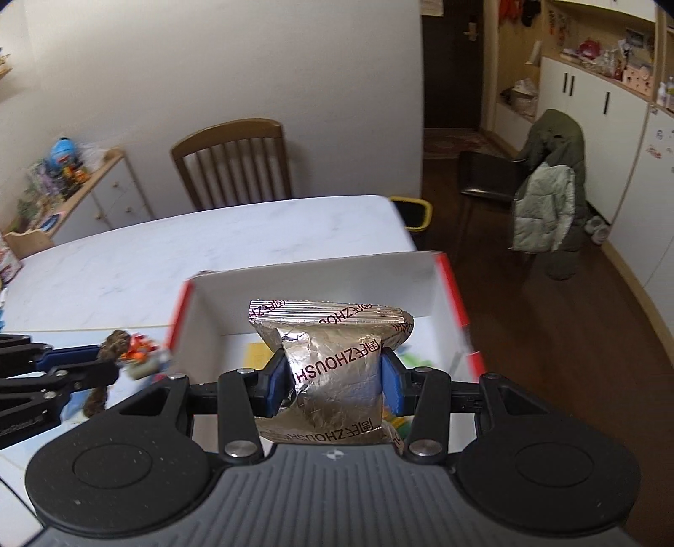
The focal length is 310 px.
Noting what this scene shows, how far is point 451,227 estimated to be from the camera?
1679 millimetres

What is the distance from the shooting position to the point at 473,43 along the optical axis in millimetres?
1965

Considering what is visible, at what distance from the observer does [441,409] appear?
0.236 ft

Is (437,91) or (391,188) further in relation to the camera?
(437,91)

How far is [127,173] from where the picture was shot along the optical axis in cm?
110.7

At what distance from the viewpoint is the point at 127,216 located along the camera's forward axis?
1114 mm

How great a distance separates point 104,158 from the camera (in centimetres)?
101.0

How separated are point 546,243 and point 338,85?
1009mm

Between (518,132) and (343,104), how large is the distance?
184.7 cm

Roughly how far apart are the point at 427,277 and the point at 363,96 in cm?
99.8

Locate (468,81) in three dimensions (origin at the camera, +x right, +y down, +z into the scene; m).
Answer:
(1.204, -1.798, 2.237)

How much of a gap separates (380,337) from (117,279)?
1.919 feet

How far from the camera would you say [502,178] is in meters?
1.184

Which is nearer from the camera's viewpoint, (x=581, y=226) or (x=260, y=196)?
(x=581, y=226)

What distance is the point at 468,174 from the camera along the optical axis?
1214mm

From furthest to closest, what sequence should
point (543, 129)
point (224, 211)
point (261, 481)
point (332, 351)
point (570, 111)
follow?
point (570, 111) > point (543, 129) > point (224, 211) > point (332, 351) > point (261, 481)

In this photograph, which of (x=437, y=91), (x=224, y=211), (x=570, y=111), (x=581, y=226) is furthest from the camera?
(x=437, y=91)

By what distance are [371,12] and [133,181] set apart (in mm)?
1205

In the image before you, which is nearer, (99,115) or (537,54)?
(99,115)

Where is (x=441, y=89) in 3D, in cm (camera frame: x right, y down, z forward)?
(94.0, -168.4, 229.4)

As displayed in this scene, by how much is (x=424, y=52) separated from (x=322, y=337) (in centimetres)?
281.1

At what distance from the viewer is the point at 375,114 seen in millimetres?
1106

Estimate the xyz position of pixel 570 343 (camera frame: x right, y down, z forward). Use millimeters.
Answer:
(1033, 273, 1080)
